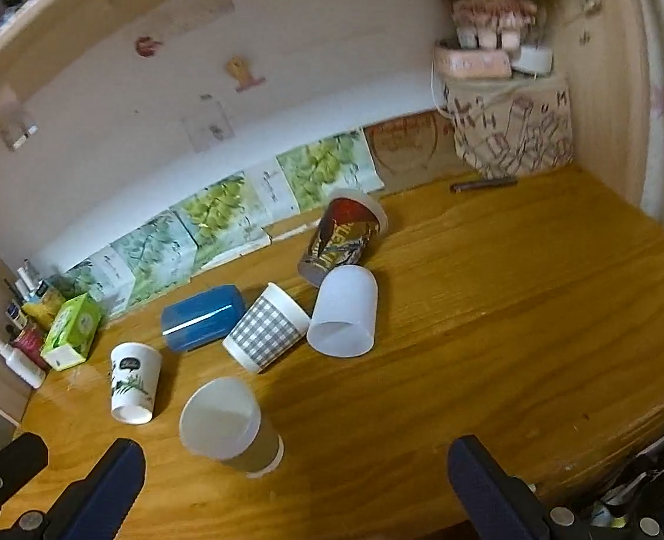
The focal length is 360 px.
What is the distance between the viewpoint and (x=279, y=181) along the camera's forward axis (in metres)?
0.626

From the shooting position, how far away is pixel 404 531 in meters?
0.229

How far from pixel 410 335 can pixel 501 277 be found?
135mm

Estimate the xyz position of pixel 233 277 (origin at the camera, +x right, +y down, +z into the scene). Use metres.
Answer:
(-0.151, 0.009, 0.548)

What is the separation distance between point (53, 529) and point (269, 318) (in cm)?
31.6

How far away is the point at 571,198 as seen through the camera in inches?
18.07

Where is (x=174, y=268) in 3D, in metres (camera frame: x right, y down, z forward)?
(-0.294, -0.010, 0.638)

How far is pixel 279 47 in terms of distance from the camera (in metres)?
0.490

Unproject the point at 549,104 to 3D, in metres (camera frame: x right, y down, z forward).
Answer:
(0.340, -0.273, 0.452)

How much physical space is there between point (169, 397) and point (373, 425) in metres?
0.260

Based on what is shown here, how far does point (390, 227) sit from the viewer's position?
52.0 cm

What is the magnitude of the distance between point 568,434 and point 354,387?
210mm

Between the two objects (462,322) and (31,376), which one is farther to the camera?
(31,376)

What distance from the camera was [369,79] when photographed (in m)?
0.544

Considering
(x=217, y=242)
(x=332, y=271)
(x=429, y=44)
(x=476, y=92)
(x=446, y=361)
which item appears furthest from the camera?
(x=217, y=242)

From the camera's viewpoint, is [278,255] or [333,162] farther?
[333,162]

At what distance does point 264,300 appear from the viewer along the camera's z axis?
376 mm

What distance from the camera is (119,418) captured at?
1.194ft

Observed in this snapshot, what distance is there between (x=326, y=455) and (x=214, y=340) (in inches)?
9.09

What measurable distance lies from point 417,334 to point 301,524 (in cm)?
21.7

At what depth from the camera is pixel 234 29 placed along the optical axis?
457mm

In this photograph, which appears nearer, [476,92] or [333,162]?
[476,92]

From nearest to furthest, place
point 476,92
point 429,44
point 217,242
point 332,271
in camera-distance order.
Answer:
point 332,271
point 476,92
point 429,44
point 217,242
